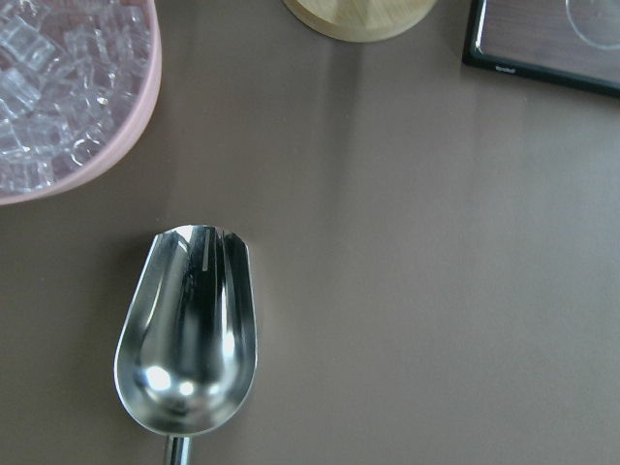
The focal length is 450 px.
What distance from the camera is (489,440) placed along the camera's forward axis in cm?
36.9

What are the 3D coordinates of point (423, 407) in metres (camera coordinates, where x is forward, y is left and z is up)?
(0.367, -0.092, -0.144)

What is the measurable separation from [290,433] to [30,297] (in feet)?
0.760

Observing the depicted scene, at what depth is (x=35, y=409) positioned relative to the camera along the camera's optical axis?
0.348 metres

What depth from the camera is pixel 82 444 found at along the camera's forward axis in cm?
34.9

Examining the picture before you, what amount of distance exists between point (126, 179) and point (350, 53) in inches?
8.27

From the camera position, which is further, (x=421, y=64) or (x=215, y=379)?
(x=421, y=64)

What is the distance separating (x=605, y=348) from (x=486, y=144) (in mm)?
200

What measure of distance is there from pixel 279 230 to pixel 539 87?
25.3 centimetres

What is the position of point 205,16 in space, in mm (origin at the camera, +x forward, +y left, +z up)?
(367, 86, 176)

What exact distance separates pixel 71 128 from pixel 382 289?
0.843 feet

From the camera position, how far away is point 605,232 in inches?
15.01

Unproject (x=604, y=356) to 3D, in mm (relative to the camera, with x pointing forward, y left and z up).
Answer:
(377, -249, -106)

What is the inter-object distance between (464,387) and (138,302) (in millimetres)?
267

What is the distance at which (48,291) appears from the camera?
35.2cm

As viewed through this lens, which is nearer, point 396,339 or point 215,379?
point 215,379

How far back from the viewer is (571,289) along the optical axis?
0.378 metres

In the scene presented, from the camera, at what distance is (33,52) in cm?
30.8

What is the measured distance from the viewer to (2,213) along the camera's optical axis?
352 mm

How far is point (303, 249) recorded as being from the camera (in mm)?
366

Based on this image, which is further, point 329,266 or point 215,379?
point 329,266
